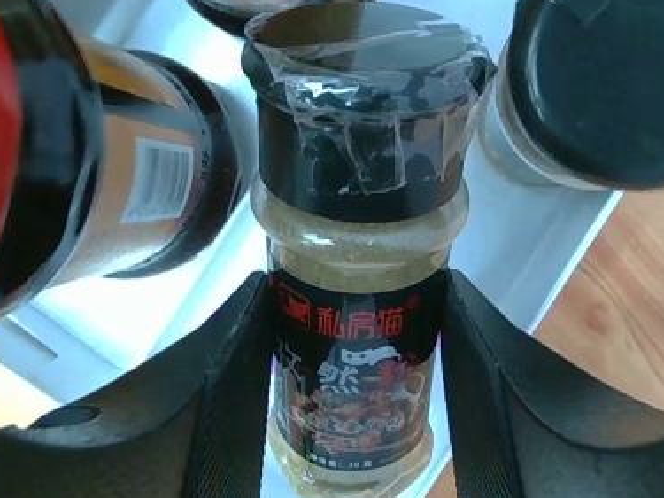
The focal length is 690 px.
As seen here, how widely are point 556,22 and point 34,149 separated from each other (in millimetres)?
80

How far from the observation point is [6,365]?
7.49 inches

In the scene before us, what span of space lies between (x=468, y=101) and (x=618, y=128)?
2.5cm

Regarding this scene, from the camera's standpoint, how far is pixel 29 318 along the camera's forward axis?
0.720 feet

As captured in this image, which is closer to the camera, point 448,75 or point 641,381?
point 448,75

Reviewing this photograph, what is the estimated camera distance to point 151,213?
5.94 inches

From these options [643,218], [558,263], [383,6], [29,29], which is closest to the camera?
[29,29]

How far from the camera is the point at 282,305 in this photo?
12.4 centimetres

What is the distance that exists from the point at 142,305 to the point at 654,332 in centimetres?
16.0

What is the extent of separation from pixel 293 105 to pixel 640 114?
5.4 centimetres

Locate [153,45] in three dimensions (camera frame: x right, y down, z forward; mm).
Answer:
(-57, -65, 217)

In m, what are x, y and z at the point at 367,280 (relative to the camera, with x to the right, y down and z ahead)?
(0.006, 0.005, 0.112)

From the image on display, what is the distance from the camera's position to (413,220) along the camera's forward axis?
108mm

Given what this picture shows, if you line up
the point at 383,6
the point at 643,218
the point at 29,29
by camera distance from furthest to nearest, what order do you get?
the point at 643,218 → the point at 383,6 → the point at 29,29

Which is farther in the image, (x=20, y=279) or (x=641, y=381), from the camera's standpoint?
(x=641, y=381)

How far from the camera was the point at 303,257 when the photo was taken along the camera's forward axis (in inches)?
4.41

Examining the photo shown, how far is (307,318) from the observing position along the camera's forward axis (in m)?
0.120

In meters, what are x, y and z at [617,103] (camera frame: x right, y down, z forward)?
(0.045, -0.023, 0.104)

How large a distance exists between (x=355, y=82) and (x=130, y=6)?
149 mm

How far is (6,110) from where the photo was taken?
8.6 cm

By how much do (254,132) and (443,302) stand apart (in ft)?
0.347

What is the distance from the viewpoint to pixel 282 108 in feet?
0.326

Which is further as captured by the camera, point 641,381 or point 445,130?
point 641,381
